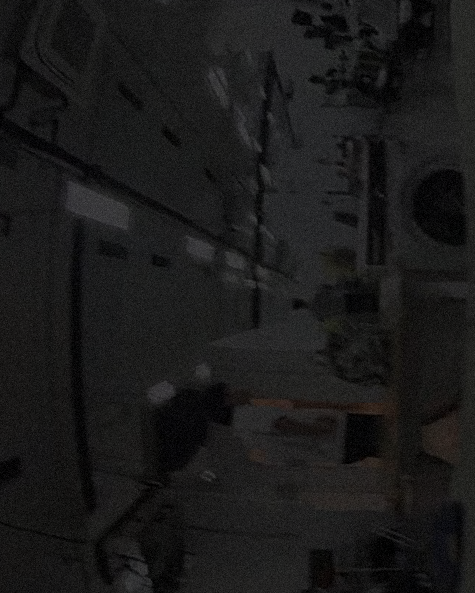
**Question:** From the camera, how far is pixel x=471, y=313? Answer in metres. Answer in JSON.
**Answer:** {"estimate_m": 1.04}

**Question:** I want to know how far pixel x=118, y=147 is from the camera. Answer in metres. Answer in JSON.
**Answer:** {"estimate_m": 7.92}

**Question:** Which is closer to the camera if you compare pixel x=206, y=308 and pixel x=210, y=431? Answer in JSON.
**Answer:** {"estimate": "pixel x=210, y=431"}

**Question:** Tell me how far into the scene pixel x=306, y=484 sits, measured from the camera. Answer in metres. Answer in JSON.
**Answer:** {"estimate_m": 6.44}

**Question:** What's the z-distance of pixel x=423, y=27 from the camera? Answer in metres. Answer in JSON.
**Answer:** {"estimate_m": 3.56}

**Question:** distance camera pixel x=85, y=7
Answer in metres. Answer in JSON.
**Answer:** {"estimate_m": 3.21}

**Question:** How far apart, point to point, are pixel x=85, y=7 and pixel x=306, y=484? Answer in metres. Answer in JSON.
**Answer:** {"estimate_m": 7.09}

